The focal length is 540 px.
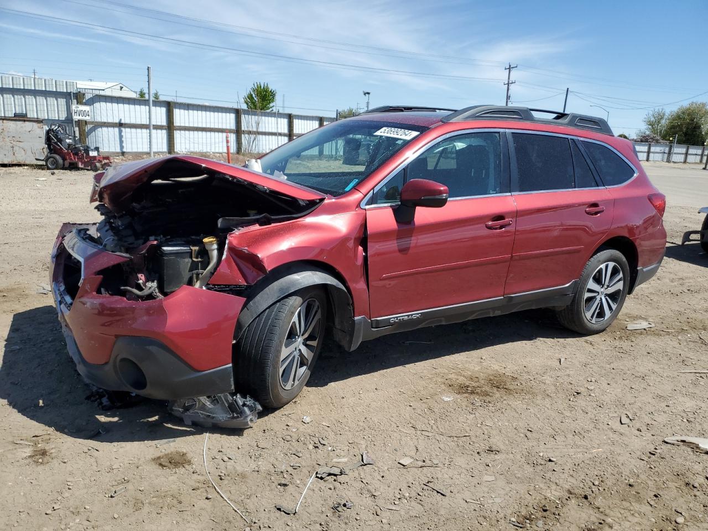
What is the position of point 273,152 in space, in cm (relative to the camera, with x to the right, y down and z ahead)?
(-74, -103, 491)

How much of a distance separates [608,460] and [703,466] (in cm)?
55

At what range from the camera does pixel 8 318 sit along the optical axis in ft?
15.3

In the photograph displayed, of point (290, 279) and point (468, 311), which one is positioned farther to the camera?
point (468, 311)

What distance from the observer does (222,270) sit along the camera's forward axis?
304 centimetres

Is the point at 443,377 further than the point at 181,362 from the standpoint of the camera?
Yes

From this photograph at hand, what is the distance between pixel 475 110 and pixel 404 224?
1316 mm

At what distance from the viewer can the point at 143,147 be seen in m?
23.2

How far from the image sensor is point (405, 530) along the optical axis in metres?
2.53

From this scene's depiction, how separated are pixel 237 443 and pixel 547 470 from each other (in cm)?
179

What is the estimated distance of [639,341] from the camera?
16.9 feet

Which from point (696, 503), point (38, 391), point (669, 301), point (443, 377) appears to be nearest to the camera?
point (696, 503)

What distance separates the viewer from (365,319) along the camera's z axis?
3668 millimetres

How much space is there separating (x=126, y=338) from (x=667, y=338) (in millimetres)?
4893

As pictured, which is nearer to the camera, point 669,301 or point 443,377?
point 443,377

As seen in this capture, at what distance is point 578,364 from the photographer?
179 inches

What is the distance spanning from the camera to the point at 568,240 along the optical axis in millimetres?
4602

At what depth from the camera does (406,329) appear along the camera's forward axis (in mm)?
3951

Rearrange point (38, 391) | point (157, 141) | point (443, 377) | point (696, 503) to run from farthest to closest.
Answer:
point (157, 141)
point (443, 377)
point (38, 391)
point (696, 503)

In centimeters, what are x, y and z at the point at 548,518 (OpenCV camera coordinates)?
(97, 126, 267)

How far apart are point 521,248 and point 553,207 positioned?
0.48 metres

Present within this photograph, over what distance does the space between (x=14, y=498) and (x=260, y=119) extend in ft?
84.6

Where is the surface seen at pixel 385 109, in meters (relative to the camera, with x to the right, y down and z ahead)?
(0.30, -1.48, 5.07)
